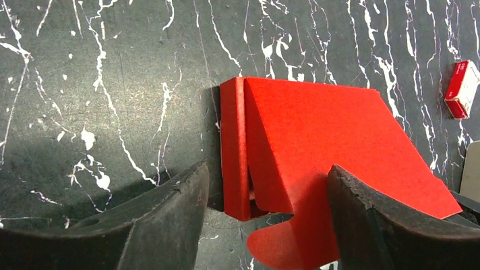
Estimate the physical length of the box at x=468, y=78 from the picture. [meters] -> About 0.077 meters, I think.
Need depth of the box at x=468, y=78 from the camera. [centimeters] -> Around 36.8 centimeters.
